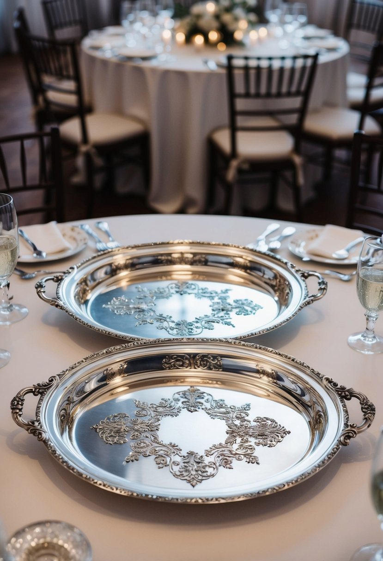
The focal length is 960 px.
Do you think the ornate silver tray @ column 193, row 420 or the round banquet table @ column 189, row 111 is closer to the camera? The ornate silver tray
Tell me the actual length of the chair seat cushion @ column 101, row 128. 1.2 feet
Which one is less deep in the scene, the chair seat cushion @ column 101, row 128 or the white folded napkin @ column 331, row 240? The white folded napkin
Range to the white plate @ column 310, row 237? 7.9 feet
How long is the ornate silver tray @ column 193, row 420 from one end to the other? 2.2 feet
Check the length of the round banquet table @ column 189, row 111. 3.7 feet
Not the pixel distance, the real one: how far is the chair seat cushion @ column 101, row 128 from the round banquet table @ column 189, row 111? 1.4 feet
